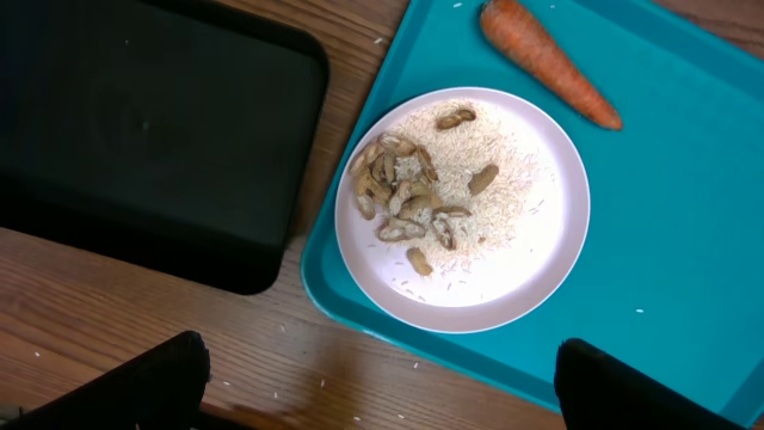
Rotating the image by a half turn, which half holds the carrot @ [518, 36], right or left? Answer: left
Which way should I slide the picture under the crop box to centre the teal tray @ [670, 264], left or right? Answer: left
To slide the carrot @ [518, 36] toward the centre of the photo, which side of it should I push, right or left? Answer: right
